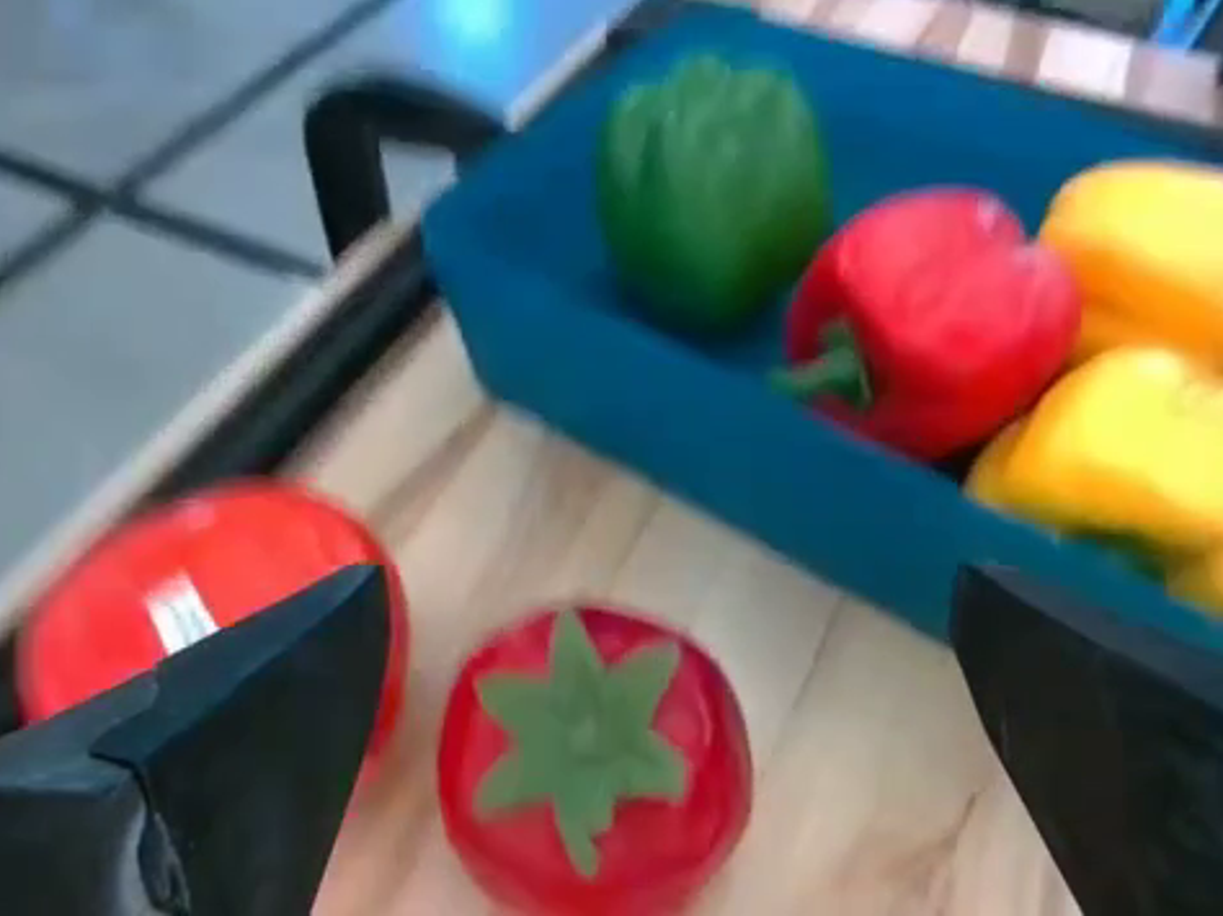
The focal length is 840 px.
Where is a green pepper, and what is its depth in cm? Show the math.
Position in the image: (715, 184)
Edge pixels: (713, 58), (713, 331)
Size in pixels = 331 - 58 = 273 px
True size ≈ 8.7 cm
Distance from the camera = focal length · true size / size in pixels = 840 · 8.7 / 273 = 26.8 cm
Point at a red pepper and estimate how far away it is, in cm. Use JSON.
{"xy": [932, 318], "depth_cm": 22.1}
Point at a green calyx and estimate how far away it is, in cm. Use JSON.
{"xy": [589, 759], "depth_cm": 15.2}
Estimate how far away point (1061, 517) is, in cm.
19.9
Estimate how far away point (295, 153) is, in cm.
181.4
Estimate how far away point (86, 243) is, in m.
1.619
